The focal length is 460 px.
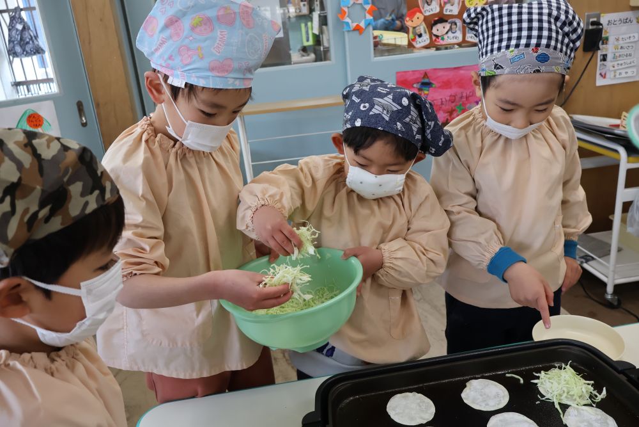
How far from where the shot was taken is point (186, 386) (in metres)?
1.14

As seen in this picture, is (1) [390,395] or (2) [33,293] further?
(1) [390,395]

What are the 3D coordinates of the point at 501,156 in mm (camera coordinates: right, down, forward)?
(495, -154, 1242)

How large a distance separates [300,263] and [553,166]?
2.39 feet

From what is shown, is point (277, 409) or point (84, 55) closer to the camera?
point (277, 409)

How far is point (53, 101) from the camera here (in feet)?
7.73

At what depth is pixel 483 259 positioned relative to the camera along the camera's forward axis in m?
1.18

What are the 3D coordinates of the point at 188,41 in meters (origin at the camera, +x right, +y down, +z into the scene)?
(-0.26, -0.34, 0.92)

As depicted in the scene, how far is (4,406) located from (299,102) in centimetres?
239

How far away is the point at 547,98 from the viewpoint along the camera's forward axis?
3.61 feet

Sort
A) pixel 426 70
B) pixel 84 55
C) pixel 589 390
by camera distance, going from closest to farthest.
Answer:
pixel 589 390 < pixel 84 55 < pixel 426 70

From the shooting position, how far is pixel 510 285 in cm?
111

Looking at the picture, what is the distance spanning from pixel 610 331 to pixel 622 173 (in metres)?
1.56

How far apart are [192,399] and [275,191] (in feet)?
1.61

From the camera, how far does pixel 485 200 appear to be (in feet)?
4.12

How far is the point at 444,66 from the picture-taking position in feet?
9.86

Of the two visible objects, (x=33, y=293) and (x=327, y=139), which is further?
(x=327, y=139)

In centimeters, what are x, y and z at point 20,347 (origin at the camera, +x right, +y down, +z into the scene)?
(-44, 20, 68)

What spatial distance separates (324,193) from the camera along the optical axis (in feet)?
3.88

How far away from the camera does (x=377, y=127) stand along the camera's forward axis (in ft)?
3.37

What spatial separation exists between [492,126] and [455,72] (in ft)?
6.55

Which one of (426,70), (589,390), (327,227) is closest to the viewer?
(589,390)

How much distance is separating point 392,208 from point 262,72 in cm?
204
